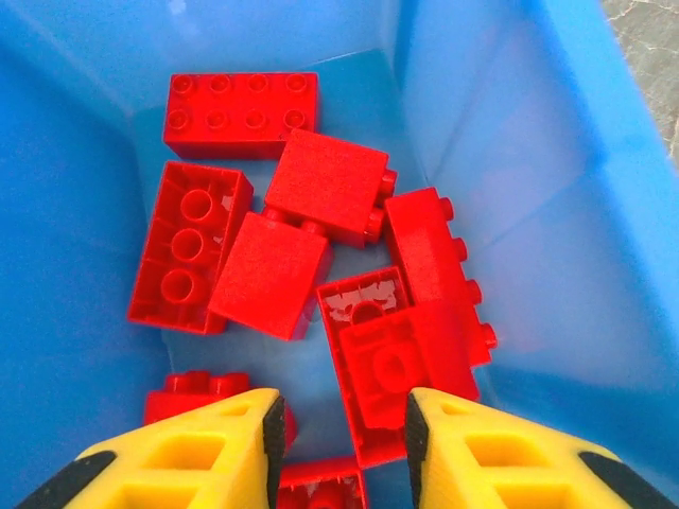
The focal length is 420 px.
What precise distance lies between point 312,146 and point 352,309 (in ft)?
0.201

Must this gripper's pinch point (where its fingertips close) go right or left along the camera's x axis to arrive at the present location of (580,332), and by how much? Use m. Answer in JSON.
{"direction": "right", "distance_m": 0.052}

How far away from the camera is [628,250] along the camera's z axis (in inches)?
2.70

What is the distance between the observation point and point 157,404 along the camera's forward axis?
13.9cm

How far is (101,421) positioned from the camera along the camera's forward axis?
0.124m

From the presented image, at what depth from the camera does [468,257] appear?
15.1cm

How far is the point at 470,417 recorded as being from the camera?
0.075m

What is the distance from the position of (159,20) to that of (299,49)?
59mm

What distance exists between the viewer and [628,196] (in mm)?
67

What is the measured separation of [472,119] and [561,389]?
0.077m

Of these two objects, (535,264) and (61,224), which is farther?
(61,224)

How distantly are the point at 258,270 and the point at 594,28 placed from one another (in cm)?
11.4

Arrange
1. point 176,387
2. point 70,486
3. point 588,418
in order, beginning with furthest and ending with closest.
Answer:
point 176,387 → point 588,418 → point 70,486

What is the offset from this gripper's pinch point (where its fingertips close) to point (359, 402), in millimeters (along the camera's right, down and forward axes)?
(4, 12, 37)

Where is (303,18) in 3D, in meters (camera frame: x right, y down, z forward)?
(-0.016, -0.096, 0.169)

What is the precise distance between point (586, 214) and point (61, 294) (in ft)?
0.451

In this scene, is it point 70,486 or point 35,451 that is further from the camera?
point 35,451

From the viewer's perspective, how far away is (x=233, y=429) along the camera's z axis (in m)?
0.070

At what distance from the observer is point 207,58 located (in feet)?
0.578

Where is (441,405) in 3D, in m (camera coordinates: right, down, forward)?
(0.019, 0.030, 0.081)

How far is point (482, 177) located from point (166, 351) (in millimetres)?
139

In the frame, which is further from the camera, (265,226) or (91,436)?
(265,226)

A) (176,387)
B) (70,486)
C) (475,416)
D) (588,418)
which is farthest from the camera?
(176,387)

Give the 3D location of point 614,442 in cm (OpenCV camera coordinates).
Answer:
(5.8, 4.1, 8.7)

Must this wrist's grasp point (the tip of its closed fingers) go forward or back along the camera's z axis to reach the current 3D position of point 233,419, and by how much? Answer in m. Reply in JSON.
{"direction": "back", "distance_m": 0.019}

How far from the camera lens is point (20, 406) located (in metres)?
0.098

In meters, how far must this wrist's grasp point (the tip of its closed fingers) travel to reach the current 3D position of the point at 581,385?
0.055
